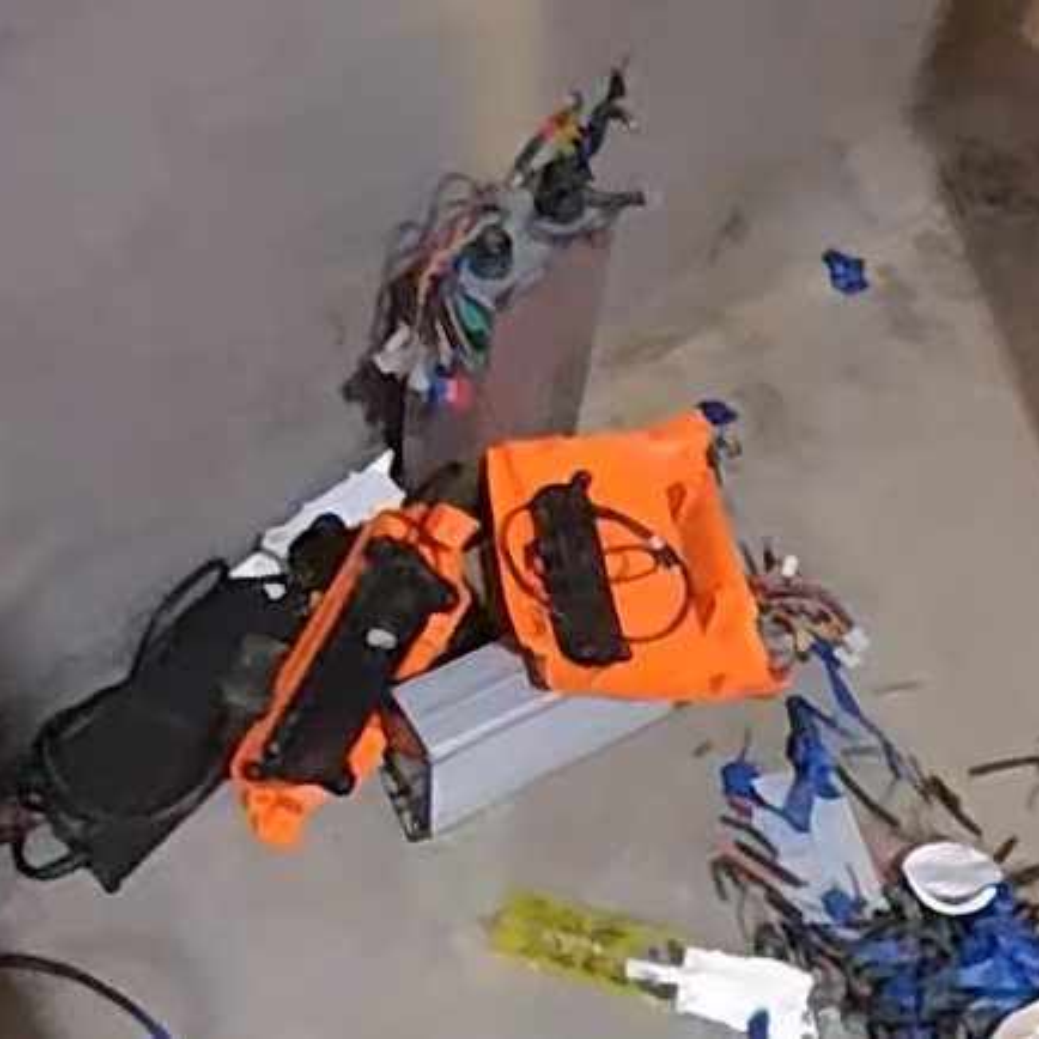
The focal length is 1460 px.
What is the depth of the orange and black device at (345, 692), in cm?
105.1
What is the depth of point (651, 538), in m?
1.052
